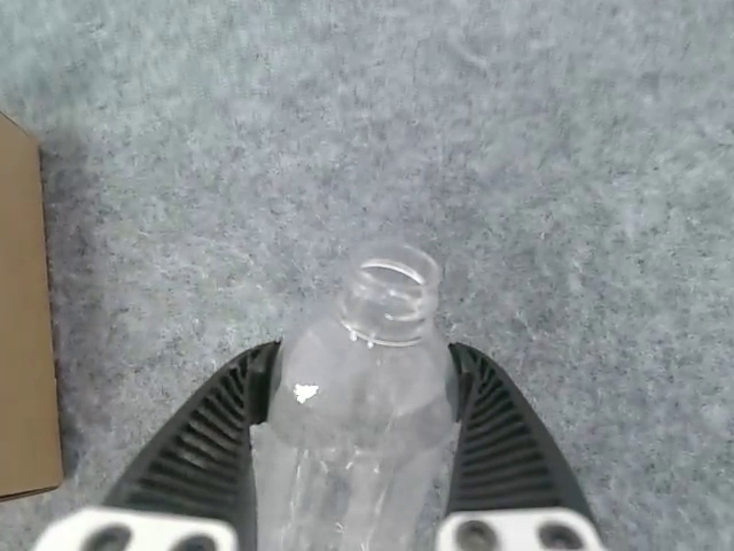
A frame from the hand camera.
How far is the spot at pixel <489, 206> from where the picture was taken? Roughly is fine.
~219 mm
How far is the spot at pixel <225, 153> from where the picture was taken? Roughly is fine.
~237 mm
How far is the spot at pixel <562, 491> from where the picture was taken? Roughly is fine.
~83 mm
